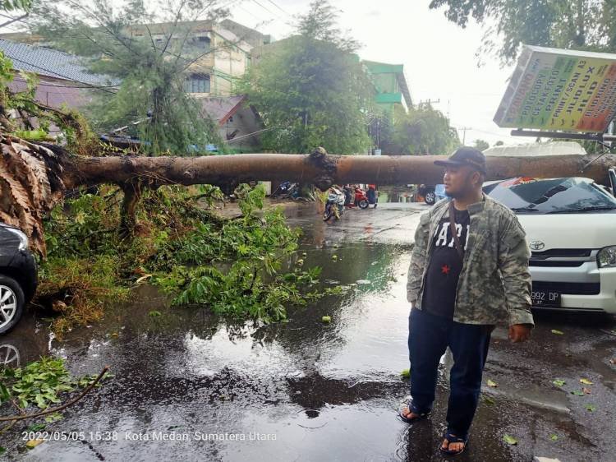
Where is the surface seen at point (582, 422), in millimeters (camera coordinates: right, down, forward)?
(1957, 1360, 3240)

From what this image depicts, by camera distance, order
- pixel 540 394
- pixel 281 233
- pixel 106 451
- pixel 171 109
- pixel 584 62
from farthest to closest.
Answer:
pixel 171 109 > pixel 281 233 > pixel 584 62 > pixel 540 394 > pixel 106 451

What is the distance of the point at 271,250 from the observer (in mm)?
8656

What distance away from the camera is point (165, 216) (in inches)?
312

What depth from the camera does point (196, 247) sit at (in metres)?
8.15

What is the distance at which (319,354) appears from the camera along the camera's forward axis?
443 cm

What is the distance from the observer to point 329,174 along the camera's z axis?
519cm

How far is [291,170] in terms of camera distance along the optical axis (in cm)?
528

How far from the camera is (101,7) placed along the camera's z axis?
18.5 metres

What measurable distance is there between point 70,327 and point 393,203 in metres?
27.3

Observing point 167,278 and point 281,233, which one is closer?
point 167,278

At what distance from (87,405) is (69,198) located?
16.8 feet

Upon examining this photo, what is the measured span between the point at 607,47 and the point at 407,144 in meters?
33.7

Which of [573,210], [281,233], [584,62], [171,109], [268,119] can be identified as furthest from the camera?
[268,119]

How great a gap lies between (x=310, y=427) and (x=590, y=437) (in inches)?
73.9

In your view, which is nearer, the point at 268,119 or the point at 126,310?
the point at 126,310

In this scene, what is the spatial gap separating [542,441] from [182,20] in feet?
68.2

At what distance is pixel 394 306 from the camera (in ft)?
20.1

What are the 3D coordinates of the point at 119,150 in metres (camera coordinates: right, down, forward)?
(-3.30, -1.40, 7.96)

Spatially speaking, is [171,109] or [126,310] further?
[171,109]

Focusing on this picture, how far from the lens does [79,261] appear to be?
260 inches

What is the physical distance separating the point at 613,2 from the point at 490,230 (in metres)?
14.3

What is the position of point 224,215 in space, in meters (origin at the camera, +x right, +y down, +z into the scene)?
(-2.04, -0.37, 11.15)
